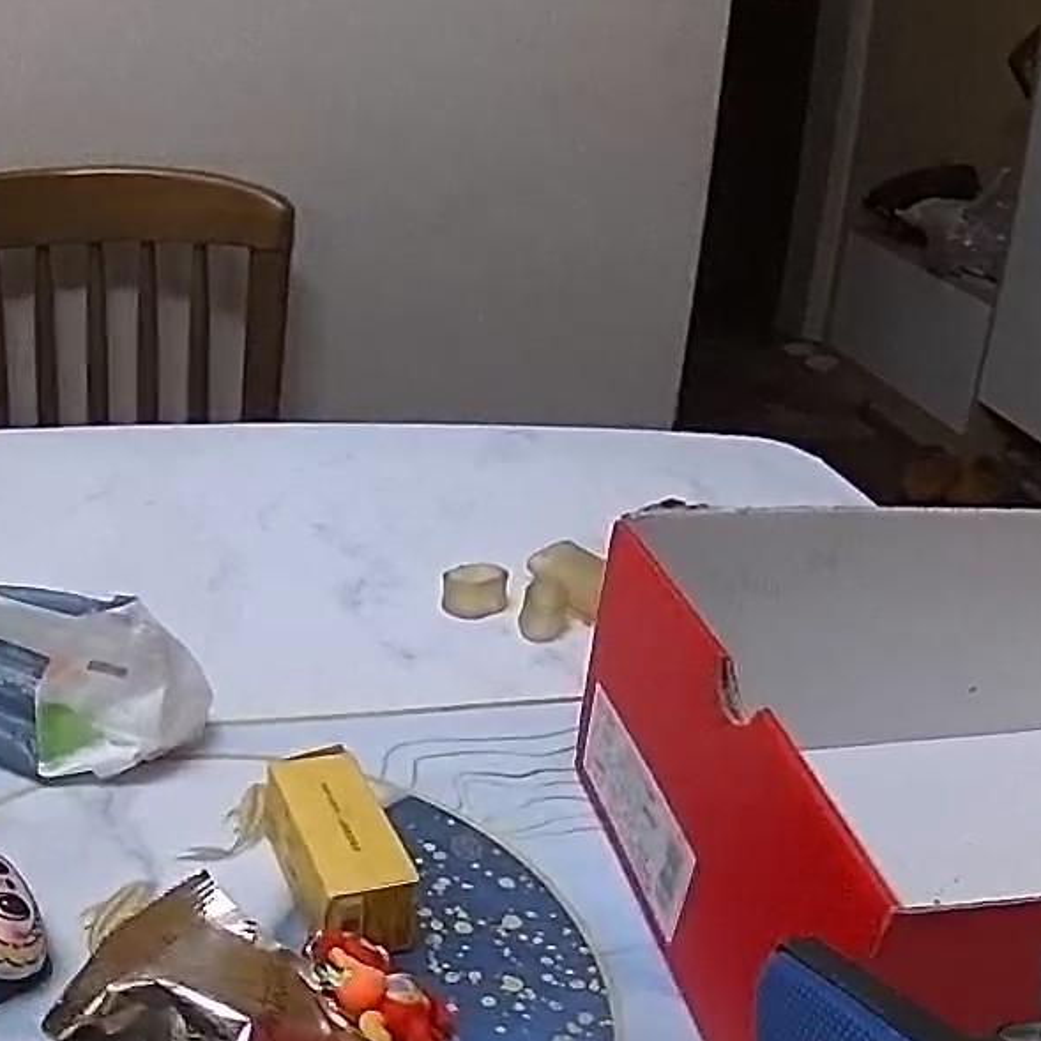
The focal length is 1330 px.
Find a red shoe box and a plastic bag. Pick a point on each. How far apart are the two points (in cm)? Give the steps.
Red shoe box: at (911, 739), depth ≈ 53.7 cm
Plastic bag: at (46, 683), depth ≈ 47.7 cm
Difference across the image ≈ 35.7 cm
Depth difference = 53.7 - 47.7 = 6.0 cm
Total distance = √(difference across the image² + depth difference²) = √(35.7² + 6.0²) = 36.2 cm
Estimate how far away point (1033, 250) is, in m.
2.420
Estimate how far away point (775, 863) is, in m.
0.346
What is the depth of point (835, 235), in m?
3.123
